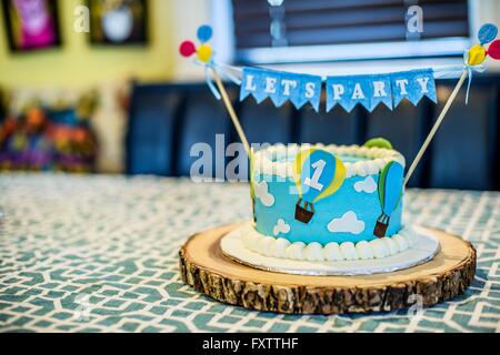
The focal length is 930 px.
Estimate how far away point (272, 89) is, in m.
1.06
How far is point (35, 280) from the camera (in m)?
1.02
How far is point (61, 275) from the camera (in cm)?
103.9
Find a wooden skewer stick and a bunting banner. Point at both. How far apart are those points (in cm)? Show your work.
Wooden skewer stick: pixel (436, 127), depth ~ 101.7 cm
Bunting banner: pixel (338, 88), depth ~ 103.5 cm
Gap across the image ~ 11.4 cm
Depth gap = 103.5 - 101.7 = 1.8 cm
Total distance = sqrt(gap across the image**2 + depth gap**2) = sqrt(11.4**2 + 1.8**2) = 11.5 cm
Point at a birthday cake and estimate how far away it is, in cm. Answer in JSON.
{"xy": [328, 201], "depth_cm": 98.4}
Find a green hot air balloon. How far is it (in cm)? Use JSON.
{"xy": [389, 195], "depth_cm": 101.1}
